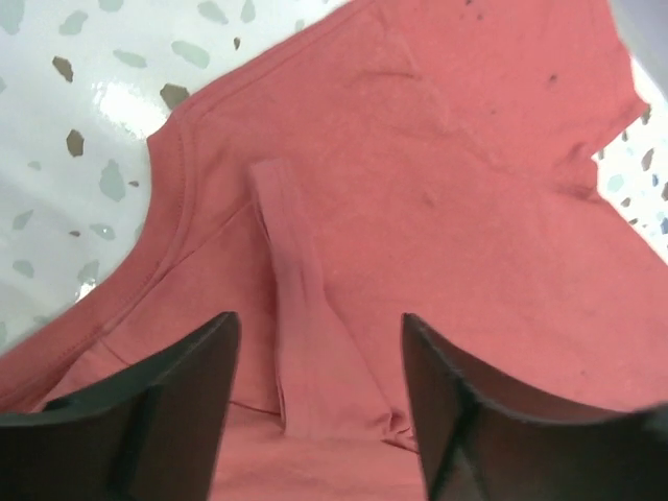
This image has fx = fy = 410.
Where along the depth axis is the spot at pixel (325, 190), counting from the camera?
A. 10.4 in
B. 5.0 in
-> A.
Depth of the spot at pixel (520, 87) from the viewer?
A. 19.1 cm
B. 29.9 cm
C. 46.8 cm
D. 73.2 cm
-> B.
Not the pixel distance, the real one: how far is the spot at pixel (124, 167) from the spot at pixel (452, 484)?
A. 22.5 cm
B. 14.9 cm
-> A.
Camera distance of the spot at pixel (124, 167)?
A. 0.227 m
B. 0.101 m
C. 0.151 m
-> A.
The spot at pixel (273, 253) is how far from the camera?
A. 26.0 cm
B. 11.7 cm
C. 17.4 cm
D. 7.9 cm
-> A.
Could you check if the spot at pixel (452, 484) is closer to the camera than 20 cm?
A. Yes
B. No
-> A.
